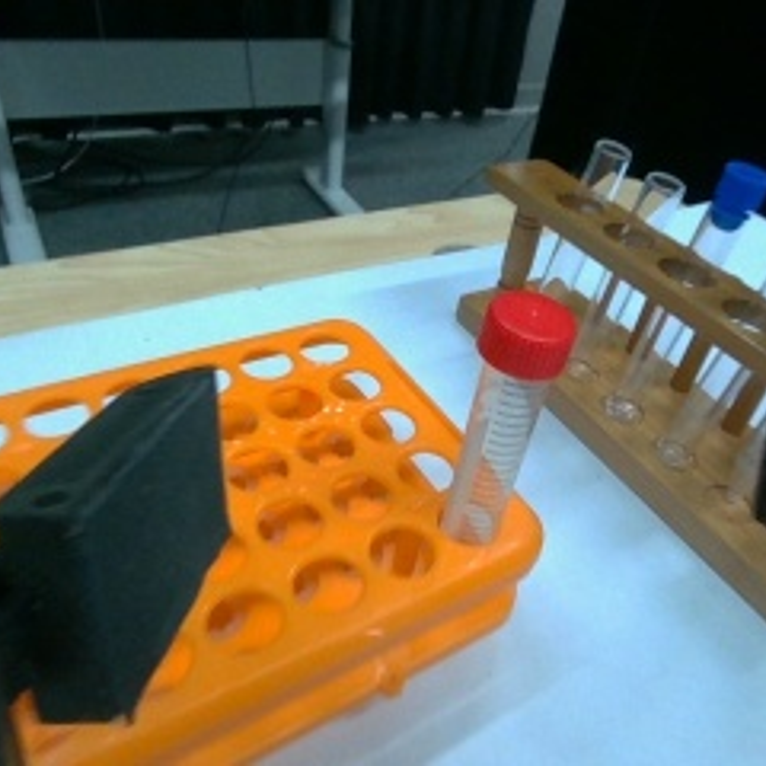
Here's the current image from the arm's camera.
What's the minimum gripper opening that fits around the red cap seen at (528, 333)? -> Approx. 1.9 cm.
